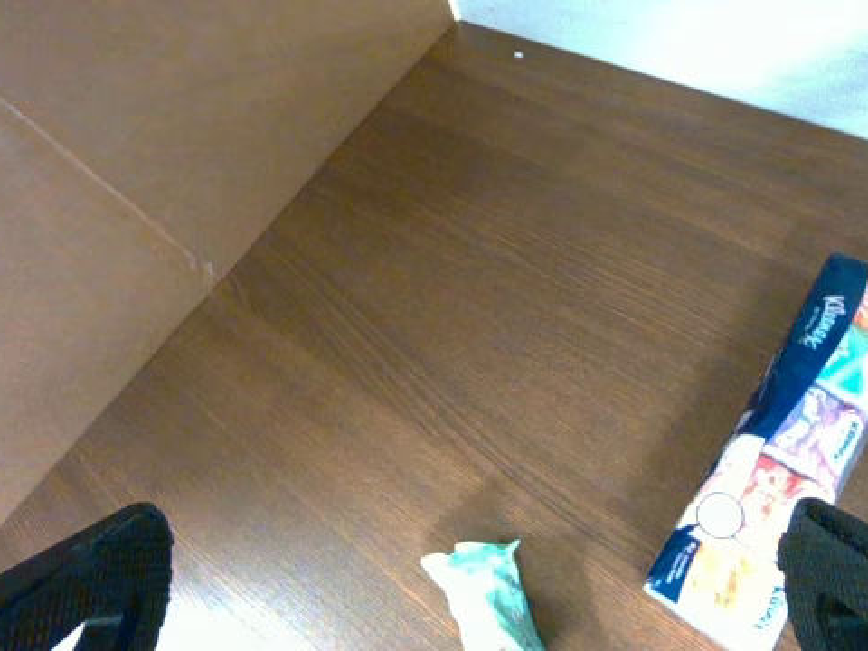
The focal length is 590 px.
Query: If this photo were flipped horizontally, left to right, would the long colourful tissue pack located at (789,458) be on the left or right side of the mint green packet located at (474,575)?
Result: left
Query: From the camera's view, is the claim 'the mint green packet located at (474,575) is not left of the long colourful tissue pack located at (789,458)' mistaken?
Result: yes
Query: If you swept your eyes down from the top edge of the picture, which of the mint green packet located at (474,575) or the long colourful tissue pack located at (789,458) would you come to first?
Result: the long colourful tissue pack
